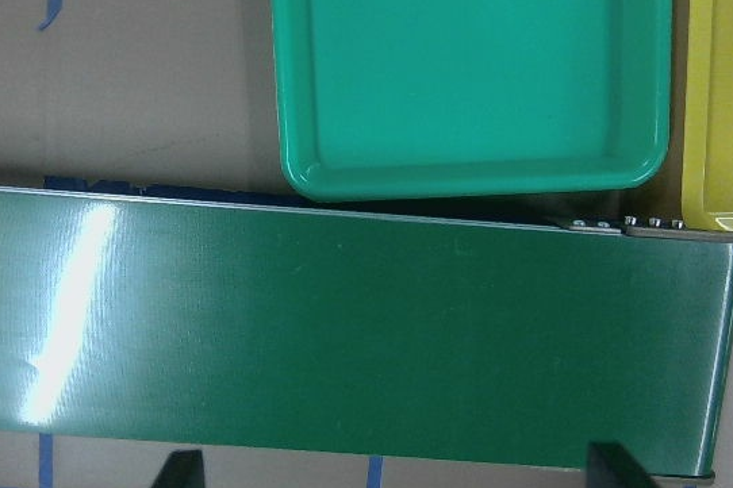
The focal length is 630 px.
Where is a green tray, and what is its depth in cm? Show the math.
Pixel: (469, 52)
Edge pixels: (276, 54), (670, 54)
Span in the image = 670 - 276 = 394 px
Physical span ≈ 25.0 cm
Distance = focal length · physical span / span in the image = 630 · 25.0 / 394 = 40.0 cm
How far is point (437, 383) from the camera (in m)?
0.39
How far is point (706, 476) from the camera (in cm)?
39.6
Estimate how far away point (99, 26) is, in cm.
42.4
